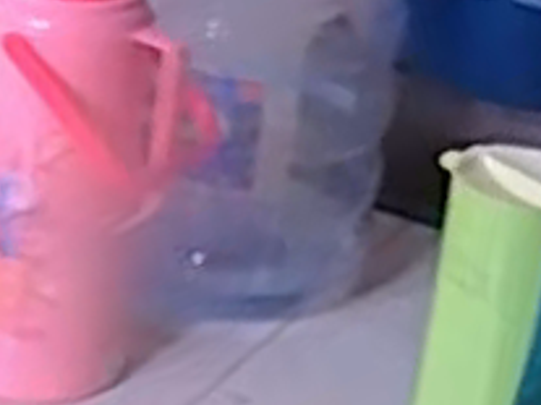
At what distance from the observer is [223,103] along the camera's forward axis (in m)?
1.22

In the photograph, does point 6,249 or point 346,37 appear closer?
point 6,249

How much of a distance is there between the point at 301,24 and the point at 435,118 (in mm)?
154

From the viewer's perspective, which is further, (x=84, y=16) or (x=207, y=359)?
(x=207, y=359)

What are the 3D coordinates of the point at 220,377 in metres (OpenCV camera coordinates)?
(-0.038, 0.133, 1.257)

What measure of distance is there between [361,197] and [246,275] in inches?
4.48

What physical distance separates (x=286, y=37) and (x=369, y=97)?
0.10m

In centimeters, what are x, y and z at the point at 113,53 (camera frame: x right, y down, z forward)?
(-10.9, -10.4, 113.4)

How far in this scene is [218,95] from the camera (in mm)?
1211

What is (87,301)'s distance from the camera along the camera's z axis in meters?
1.18

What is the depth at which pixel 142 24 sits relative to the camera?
1120mm

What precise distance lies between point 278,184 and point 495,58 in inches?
8.65

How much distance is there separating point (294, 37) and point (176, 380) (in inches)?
11.97

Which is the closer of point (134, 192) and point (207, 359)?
point (134, 192)

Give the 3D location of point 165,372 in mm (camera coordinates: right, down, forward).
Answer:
(-80, 129, 1254)

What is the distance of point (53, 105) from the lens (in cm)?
112.3

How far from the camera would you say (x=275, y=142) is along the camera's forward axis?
140.4 centimetres

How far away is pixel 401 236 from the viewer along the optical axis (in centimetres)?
154.1

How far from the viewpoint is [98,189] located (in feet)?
3.77

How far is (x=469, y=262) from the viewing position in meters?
1.13

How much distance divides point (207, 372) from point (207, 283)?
0.244ft
